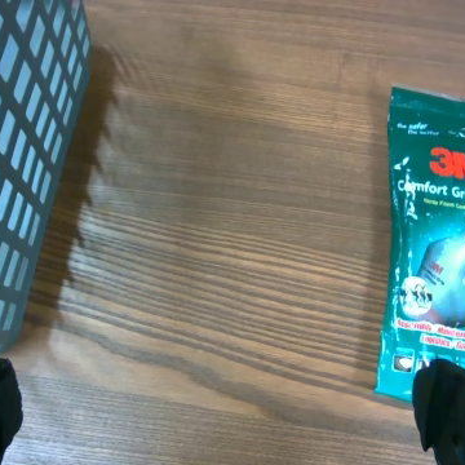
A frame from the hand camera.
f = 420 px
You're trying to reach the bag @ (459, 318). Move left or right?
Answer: Right
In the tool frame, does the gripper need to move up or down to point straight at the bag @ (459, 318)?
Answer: Down
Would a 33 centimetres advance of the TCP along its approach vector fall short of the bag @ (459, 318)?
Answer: No
